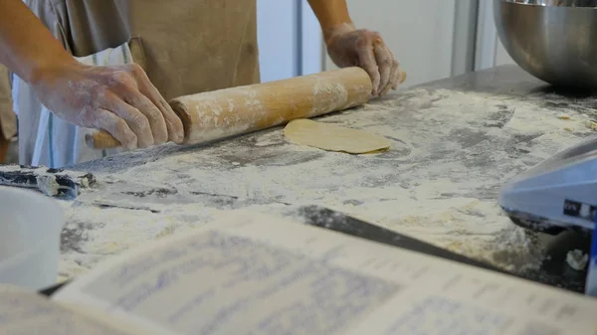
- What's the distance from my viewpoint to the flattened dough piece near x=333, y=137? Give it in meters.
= 1.057
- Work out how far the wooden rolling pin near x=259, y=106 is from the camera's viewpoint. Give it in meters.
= 1.074
